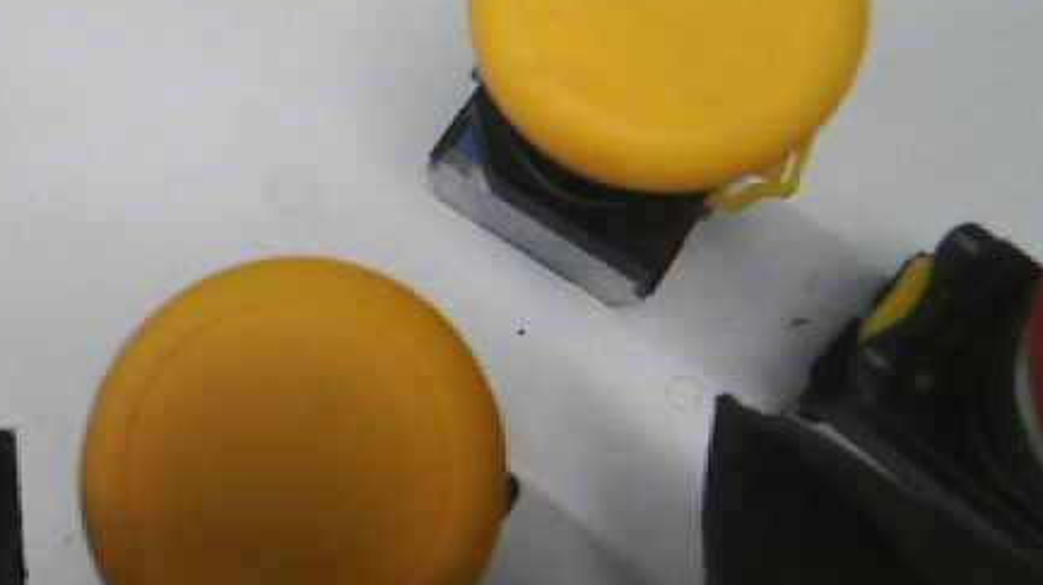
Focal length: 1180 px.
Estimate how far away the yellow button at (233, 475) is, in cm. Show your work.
Real size ≈ 3.8 cm
Edge pixels: (83, 475), (507, 475)
Size in the image = 507 - 83 = 424 px
Depth = focal length · real size / size in the image = 1180 · 3.8 / 424 = 10.6 cm
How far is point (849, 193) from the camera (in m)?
0.18
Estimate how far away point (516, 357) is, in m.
0.18
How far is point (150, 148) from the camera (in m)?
0.19
